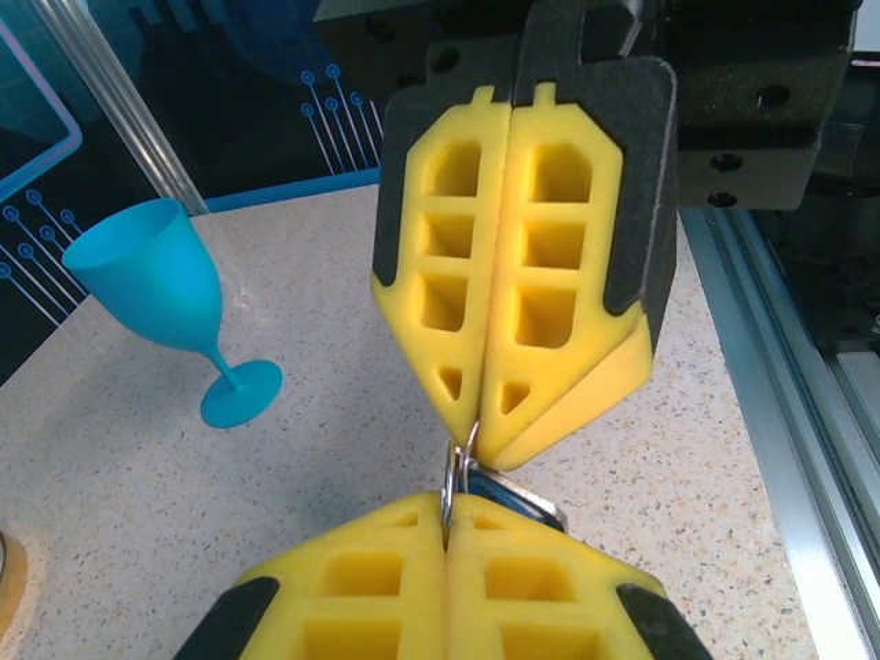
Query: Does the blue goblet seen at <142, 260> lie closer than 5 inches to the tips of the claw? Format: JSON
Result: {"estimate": false}
